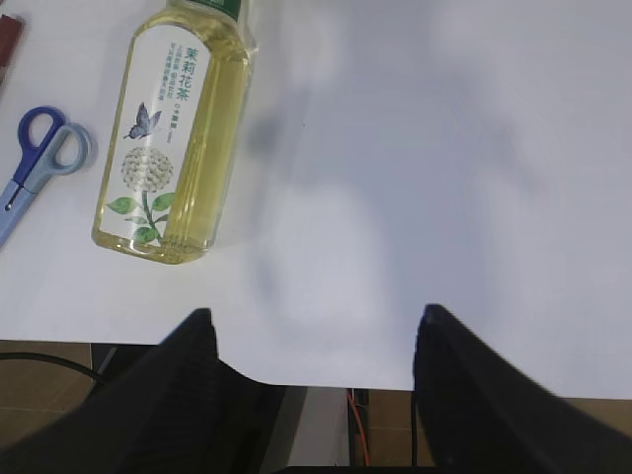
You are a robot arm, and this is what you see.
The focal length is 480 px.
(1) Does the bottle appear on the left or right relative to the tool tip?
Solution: left
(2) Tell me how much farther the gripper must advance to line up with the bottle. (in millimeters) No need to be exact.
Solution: 160 millimeters
